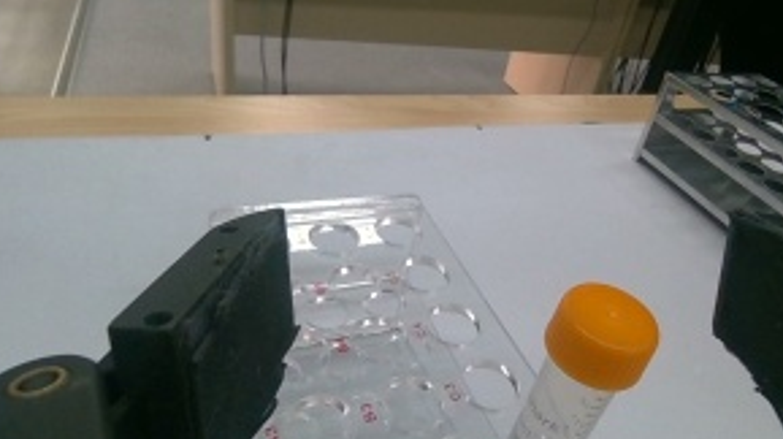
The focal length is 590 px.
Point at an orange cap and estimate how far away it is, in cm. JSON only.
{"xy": [602, 334], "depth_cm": 11.4}
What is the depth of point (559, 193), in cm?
40.3
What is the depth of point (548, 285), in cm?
31.9
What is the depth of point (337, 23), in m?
1.510
